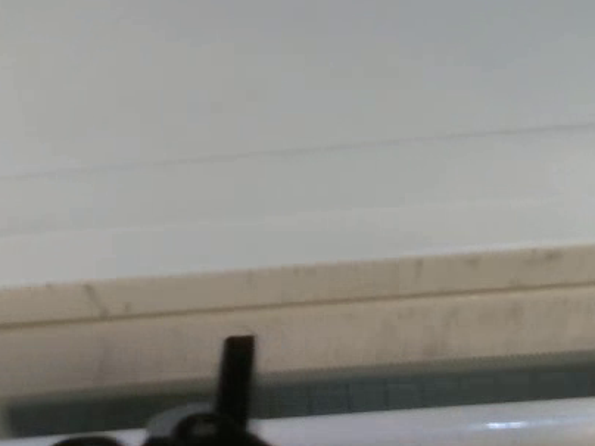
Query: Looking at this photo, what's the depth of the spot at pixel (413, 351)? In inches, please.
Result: The camera is 12 in from the spot at pixel (413, 351).
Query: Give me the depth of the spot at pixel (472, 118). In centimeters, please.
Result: Roughly 33 cm.
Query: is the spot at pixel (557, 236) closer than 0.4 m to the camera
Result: yep
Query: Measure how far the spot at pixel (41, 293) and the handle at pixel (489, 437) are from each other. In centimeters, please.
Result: 14 cm
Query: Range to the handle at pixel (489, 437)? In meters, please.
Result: About 0.25 m from the camera.
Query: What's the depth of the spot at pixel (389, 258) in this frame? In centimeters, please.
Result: Looks like 27 cm.
